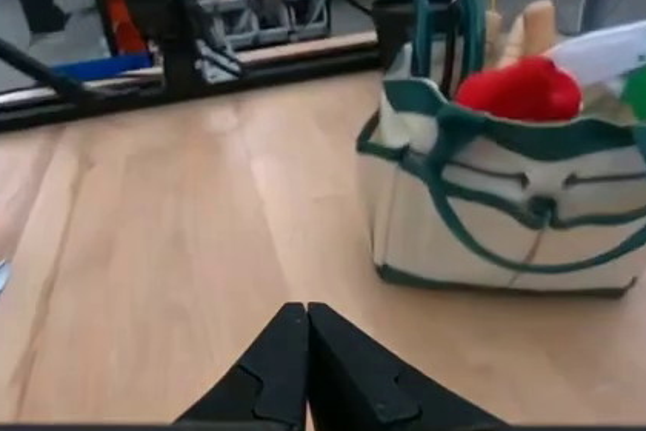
<question>If the image were rotated 180 degrees, which side of the red glove would the green-white bottle located at (x=620, y=50) be on, right or left?</question>
<answer>left</answer>
<question>Starting your eye at the green-white bottle located at (x=620, y=50) in the image and moving it to the red glove, does your gaze move right or left?</question>
<answer>left</answer>
